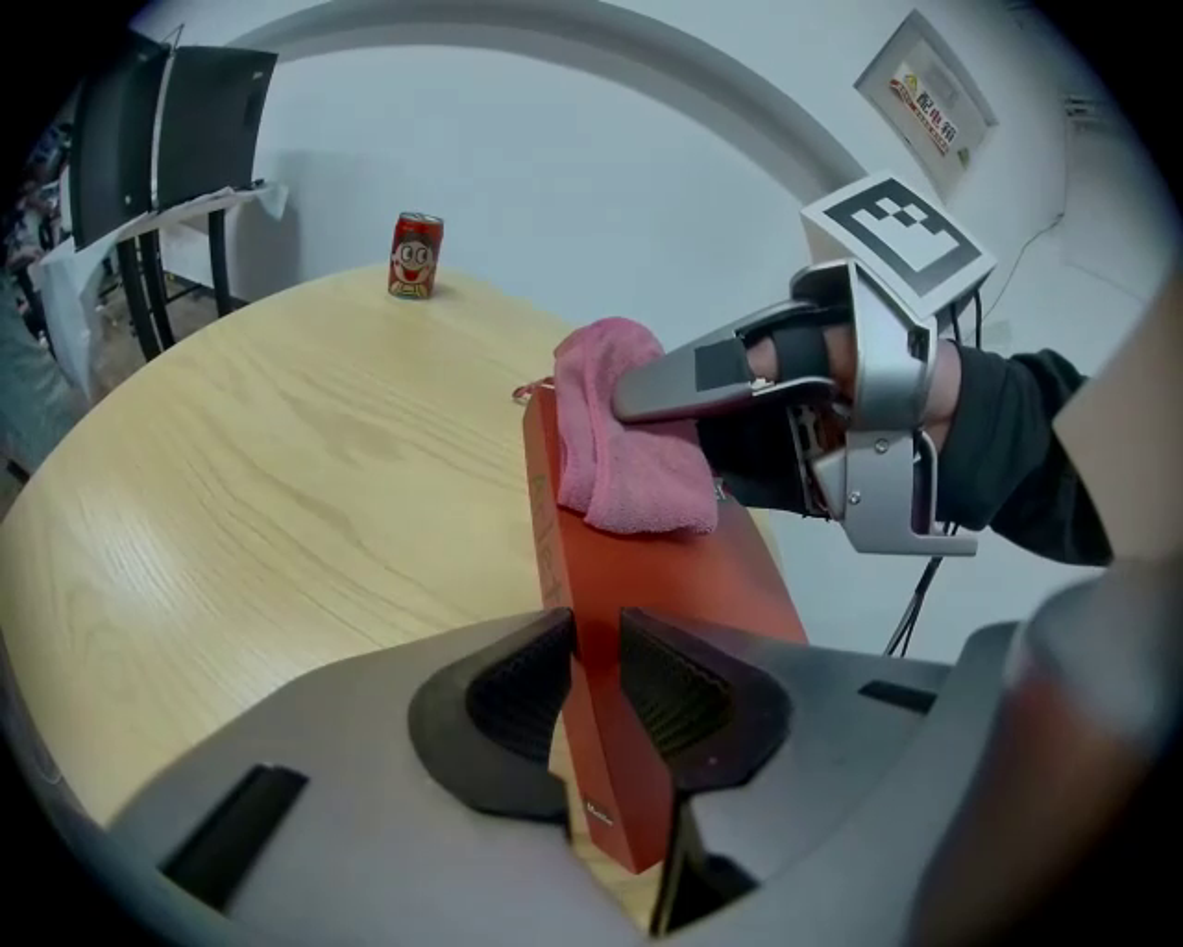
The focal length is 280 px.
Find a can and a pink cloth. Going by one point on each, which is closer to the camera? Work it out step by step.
Can: pixel (416, 254), depth ≈ 21.4 cm
Pink cloth: pixel (625, 444), depth ≈ 14.0 cm
Comparison: 14.0 < 21.4
Answer: pink cloth
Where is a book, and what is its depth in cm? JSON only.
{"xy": [675, 566], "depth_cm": 14.3}
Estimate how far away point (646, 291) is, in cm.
79.5
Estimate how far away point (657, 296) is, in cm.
80.0
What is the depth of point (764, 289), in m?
0.723
